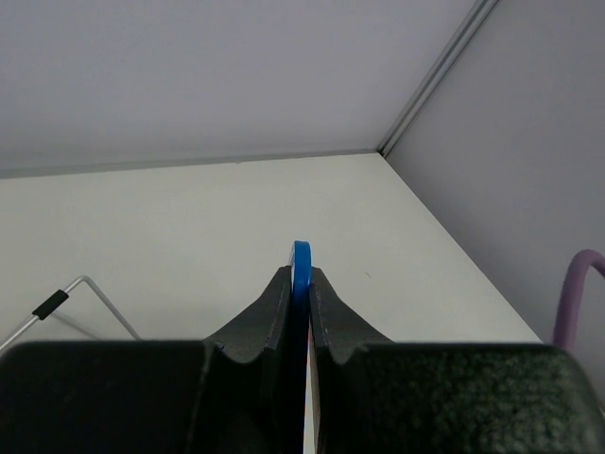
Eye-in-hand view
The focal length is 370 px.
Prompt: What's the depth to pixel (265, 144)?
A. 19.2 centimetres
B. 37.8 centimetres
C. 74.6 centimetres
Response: C

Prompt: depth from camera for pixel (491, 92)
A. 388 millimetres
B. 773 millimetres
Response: B

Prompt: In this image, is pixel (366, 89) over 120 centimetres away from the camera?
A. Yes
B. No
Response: B

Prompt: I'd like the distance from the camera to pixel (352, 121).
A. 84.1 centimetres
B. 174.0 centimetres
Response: A

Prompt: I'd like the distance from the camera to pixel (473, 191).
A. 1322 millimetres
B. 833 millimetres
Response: B

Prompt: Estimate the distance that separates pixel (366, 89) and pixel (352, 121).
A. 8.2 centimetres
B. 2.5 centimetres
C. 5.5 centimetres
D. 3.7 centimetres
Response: A

